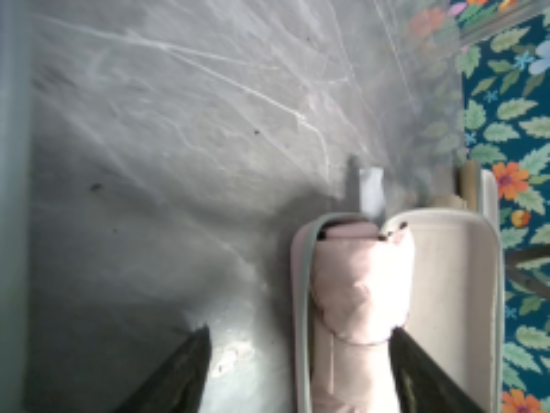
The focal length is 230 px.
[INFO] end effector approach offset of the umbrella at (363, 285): 2 cm
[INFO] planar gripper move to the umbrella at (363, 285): right 3 cm, then up 0 cm
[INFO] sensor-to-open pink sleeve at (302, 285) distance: 12 cm
